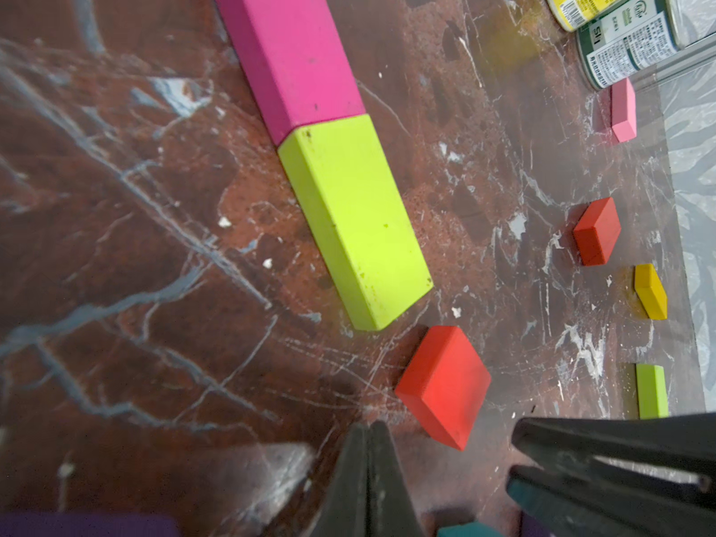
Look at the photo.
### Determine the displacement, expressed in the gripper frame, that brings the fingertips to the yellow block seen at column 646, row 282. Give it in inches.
Move 11.2 in right, 2.5 in down and 8.1 in forward.

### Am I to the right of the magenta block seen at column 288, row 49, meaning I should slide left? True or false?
true

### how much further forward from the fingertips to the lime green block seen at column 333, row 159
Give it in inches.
The lime green block seen at column 333, row 159: 1.2 in.

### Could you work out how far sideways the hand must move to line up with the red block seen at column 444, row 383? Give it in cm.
Estimate: 2.6 cm right.

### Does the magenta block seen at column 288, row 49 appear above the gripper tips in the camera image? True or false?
True.

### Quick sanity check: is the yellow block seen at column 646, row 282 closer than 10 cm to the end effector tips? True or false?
false

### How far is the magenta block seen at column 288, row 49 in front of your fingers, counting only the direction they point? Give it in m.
0.037 m from the fingertips.

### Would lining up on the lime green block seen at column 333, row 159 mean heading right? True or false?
false

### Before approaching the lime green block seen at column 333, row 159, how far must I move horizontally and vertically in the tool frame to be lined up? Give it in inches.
Move 0.4 in left and 2.9 in up.

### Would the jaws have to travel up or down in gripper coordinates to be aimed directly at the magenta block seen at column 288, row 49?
Go up.

